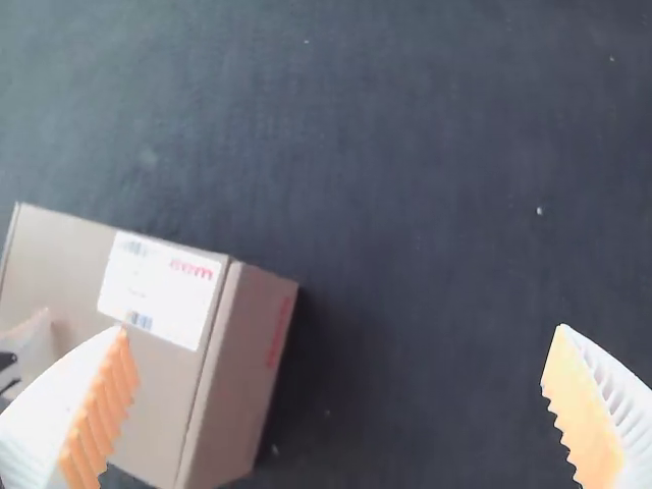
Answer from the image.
- depth from camera for the box at (153, 346)
Roughly is fine.
- 26 cm
- Estimate the distance between the camera and pixel (71, 54). Roughly is fine.
- 44 cm
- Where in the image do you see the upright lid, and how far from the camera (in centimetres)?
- I can't tell, because I don't see any upright lid.
